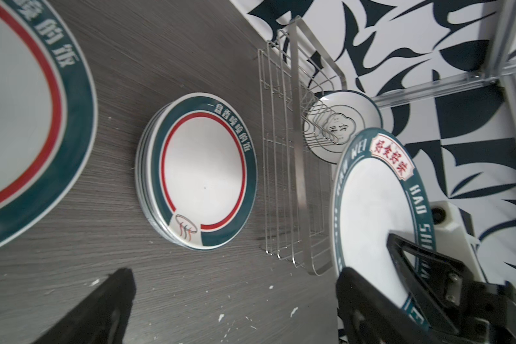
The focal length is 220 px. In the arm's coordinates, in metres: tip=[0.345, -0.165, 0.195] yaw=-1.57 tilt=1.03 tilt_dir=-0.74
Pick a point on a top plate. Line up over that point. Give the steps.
Top plate: at (5, 106)
Where the gripper would land: (90, 243)
Error right in the picture ≈ -0.076 m
Error up in the picture ≈ 0.097 m
Picture right, in the arm's axes = (cos(yaw), sin(yaw)) = (cos(-1.57), sin(-1.57)) = (0.001, -1.000)
Picture up, in the arm's axes = (-sin(yaw), cos(yaw)) = (1.000, 0.001)
Move = error right × picture right + error up × picture up = -0.076 × (0.001, -1.000) + 0.097 × (1.000, 0.001) = (0.097, 0.076) m
New position = tip + move = (0.345, -0.165) + (0.097, 0.076) = (0.442, -0.089) m
Length of the move = √(0.097² + 0.076²) = 0.123 m
Lined up to begin with (within 0.02 m)? 0.123 ≥ 0.02, so no
